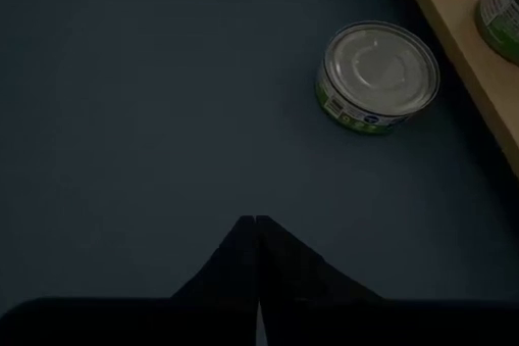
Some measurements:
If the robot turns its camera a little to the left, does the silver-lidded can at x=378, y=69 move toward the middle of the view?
no

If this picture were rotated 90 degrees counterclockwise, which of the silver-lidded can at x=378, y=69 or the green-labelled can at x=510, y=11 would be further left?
the green-labelled can

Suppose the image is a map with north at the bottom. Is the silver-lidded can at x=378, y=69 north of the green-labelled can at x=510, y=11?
yes

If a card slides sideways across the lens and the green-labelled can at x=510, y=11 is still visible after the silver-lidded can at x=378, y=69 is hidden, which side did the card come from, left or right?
left

